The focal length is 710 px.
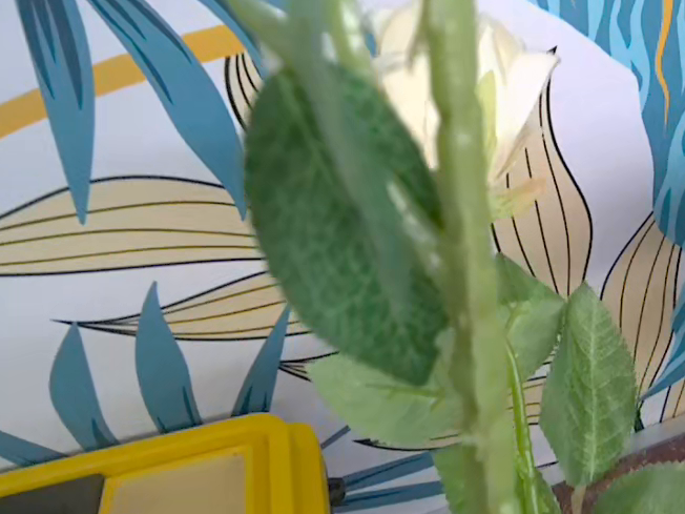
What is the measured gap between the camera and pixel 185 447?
441 mm

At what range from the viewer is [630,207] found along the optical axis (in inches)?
20.62

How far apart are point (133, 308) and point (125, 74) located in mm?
135

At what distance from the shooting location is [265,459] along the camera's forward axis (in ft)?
1.395

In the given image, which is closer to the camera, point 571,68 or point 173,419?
point 571,68

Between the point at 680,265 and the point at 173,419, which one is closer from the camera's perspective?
the point at 173,419

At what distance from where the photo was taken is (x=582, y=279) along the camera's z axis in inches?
21.36

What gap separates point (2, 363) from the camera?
1.543ft

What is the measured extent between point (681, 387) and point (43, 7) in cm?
57.1

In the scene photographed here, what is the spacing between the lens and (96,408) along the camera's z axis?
1.629 feet

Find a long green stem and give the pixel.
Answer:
(453, 122)

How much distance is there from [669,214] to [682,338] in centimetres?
13.0

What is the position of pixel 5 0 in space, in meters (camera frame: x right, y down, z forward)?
(-0.153, -0.115, 0.386)

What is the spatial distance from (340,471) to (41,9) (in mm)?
353

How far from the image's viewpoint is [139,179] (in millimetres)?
438

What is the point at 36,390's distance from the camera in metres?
0.483

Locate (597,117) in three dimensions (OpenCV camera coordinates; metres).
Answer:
(0.185, -0.095, 0.482)
